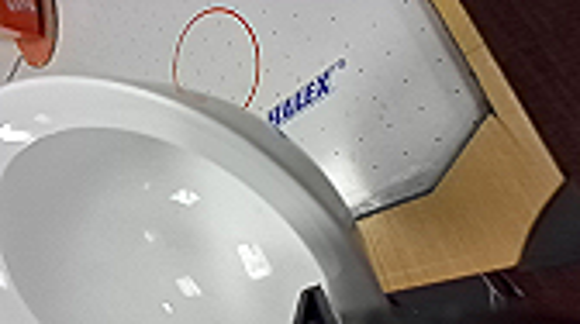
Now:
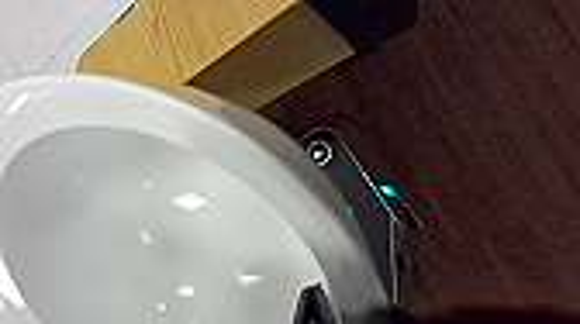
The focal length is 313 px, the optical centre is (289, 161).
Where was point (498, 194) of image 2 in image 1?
out of view
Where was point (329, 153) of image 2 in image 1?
hidden
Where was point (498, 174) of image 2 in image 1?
out of view
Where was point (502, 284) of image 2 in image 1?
out of view
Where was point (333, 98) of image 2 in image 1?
hidden
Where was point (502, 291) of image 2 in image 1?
out of view
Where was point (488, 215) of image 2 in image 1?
out of view
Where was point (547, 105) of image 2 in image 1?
out of view
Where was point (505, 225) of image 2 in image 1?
out of view
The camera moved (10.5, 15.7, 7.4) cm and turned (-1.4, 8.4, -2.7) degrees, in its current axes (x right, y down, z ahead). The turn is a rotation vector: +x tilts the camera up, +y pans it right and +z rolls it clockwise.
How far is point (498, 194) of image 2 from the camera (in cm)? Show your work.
Same point in image 1: out of view, so can't triangulate
Depth ≈ 82.2 cm
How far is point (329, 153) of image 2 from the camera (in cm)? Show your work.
Same point in image 1: hidden, so can't triangulate
Depth ≈ 67.5 cm
